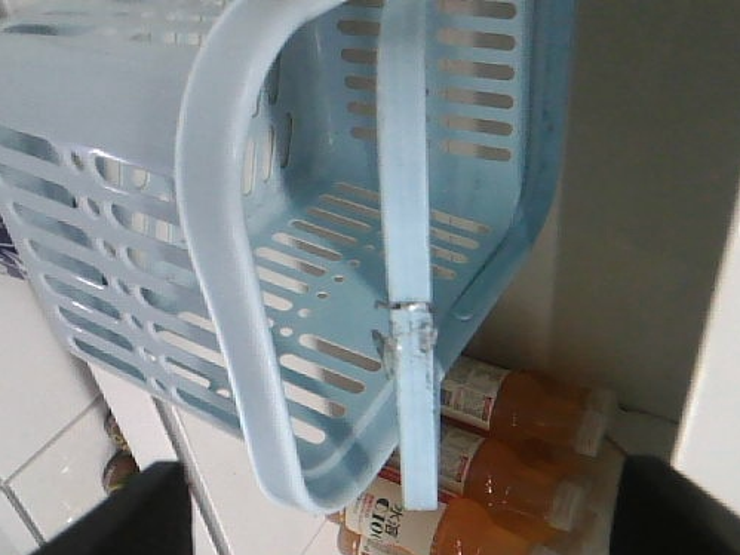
Q1. Determine whether the basket at pixel (235, 223) is within 3 inches of the end-effector fingertips. (Y/N)
A1. N

